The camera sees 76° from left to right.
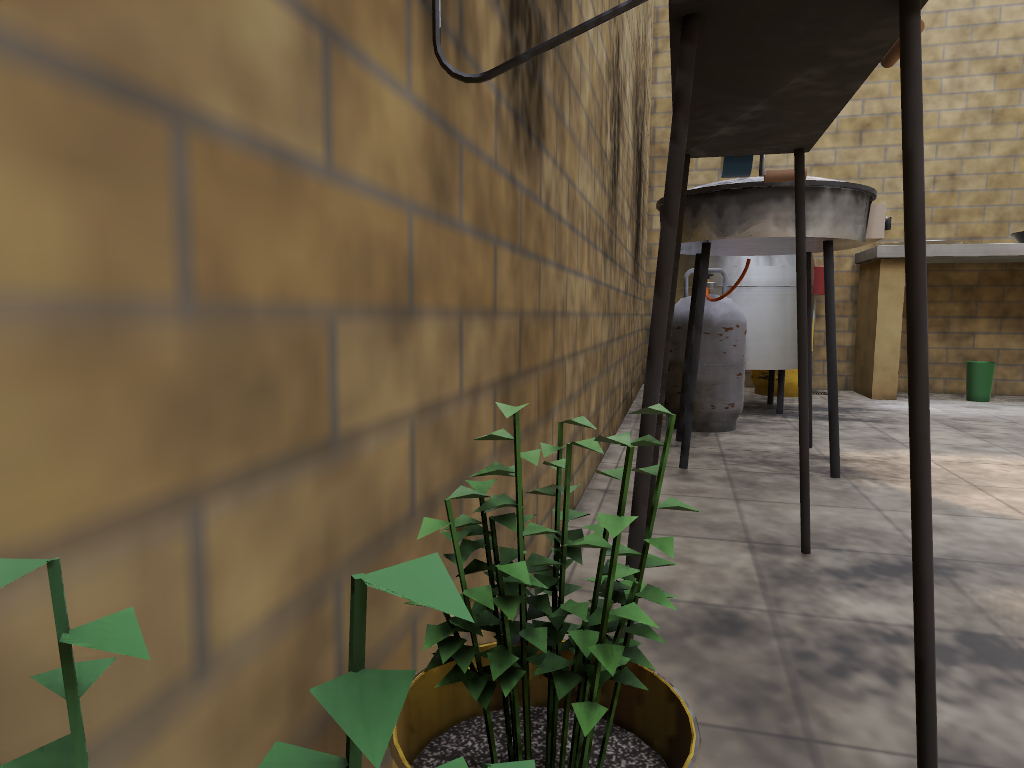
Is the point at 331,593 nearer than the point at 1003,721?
Yes

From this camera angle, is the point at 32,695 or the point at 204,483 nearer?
the point at 32,695

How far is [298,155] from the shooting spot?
1.210ft

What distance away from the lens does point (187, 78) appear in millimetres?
285

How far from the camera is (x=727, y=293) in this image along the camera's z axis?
222.6 cm

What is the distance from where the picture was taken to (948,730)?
0.682 meters

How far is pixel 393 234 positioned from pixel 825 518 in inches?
48.78

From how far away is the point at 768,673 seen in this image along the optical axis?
0.789 m

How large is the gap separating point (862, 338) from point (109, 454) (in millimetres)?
3950

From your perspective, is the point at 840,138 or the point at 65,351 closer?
the point at 65,351

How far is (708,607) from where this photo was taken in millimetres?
965

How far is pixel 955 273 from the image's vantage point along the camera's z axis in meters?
3.602

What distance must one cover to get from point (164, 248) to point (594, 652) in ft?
0.848

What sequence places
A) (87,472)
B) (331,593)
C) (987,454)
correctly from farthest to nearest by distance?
(987,454) → (331,593) → (87,472)

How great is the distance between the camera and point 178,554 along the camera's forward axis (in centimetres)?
28.9

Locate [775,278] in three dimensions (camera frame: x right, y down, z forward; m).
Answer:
(1.091, -0.437, 2.726)

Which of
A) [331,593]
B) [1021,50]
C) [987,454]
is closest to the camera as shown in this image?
[331,593]

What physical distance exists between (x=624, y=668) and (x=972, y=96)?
168.62 inches

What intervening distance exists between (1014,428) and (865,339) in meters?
1.083

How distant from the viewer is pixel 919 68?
1.833 ft

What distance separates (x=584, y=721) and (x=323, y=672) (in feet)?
0.611

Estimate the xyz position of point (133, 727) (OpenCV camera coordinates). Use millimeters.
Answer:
(-154, 140, 268)

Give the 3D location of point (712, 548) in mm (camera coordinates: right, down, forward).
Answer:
(368, 302, 1210)
